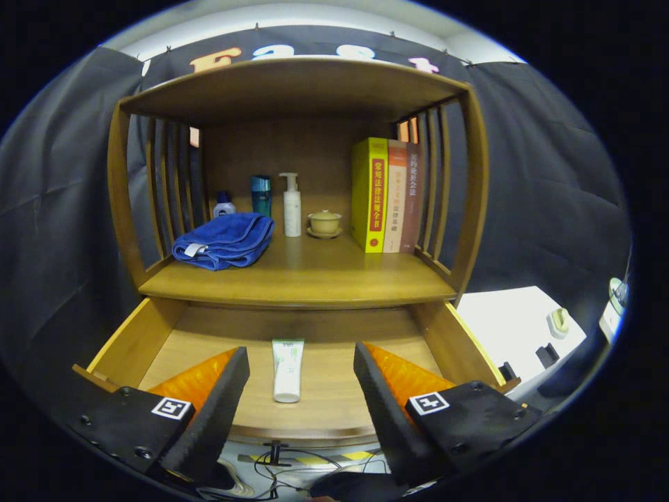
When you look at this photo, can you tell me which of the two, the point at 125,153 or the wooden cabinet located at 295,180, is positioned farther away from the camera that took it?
the wooden cabinet located at 295,180
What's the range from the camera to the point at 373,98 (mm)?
~351 mm
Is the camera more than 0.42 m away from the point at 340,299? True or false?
false
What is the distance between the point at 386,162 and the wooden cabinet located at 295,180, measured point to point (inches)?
~9.4 in
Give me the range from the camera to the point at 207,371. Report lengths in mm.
~92 mm
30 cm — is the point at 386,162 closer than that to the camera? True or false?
false
